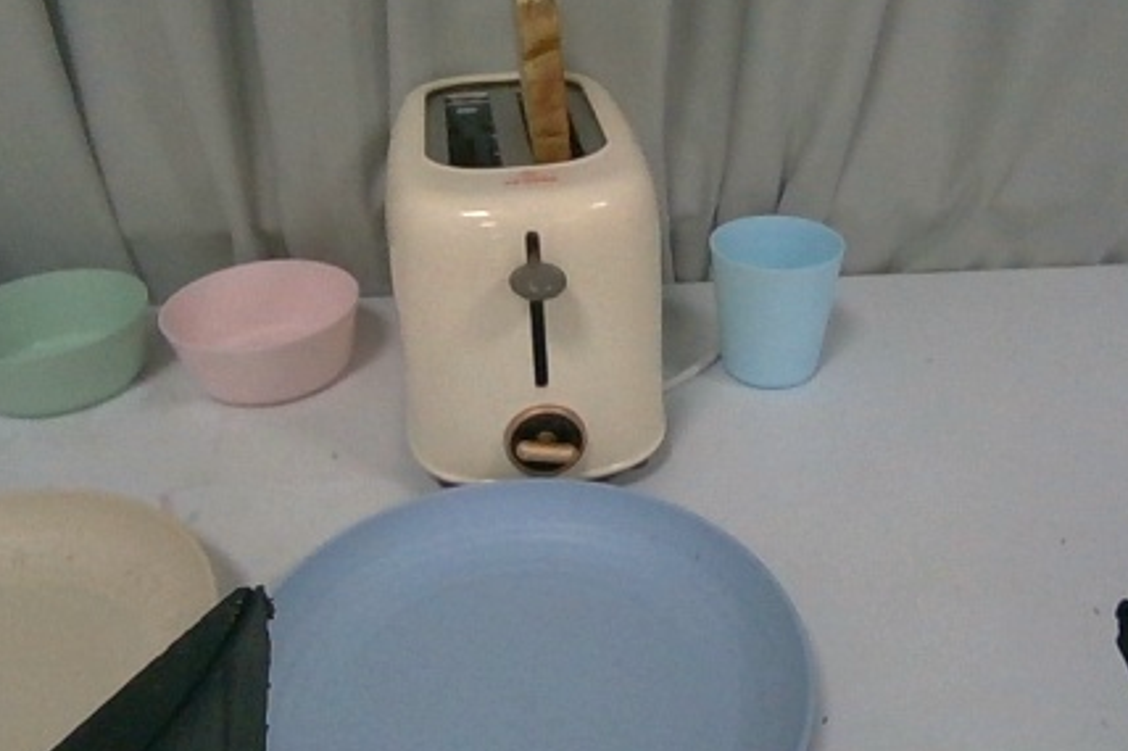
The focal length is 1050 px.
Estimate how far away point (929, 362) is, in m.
0.64
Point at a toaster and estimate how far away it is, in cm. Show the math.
Location: (525, 264)
Opposite edges: (395, 279), (661, 274)
Size in the image = sqrt((661 - 395)^2 + (279 - 274)^2) = 266 px
Actual size ≈ 12.3 cm
Depth = focal length * actual size / size in the image = 1050 * 12.3 / 266 = 48.6 cm
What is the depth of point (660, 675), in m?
0.42
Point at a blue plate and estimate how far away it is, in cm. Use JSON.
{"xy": [544, 686], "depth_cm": 42.1}
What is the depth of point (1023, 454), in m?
0.56
